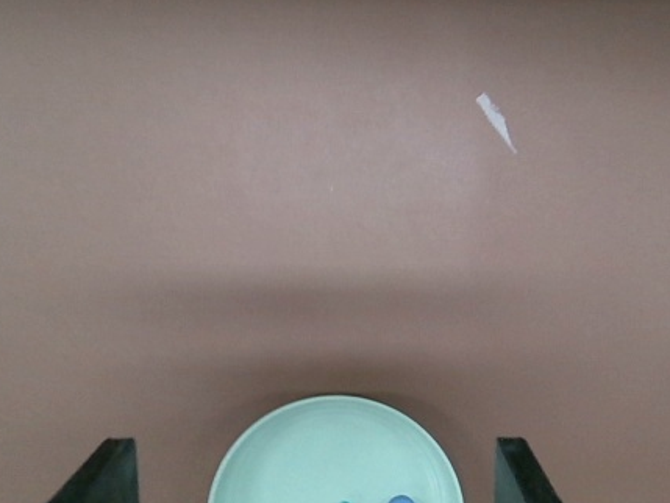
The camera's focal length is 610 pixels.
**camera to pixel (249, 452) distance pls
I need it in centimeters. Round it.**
48 centimeters.

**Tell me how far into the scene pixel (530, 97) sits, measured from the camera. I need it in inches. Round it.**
19 inches.

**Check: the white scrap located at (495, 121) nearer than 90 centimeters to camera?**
Yes.

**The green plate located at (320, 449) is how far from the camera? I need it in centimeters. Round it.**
49 centimeters.

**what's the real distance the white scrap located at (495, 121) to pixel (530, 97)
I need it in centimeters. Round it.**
3 centimeters.

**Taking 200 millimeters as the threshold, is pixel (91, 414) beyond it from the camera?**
Yes.

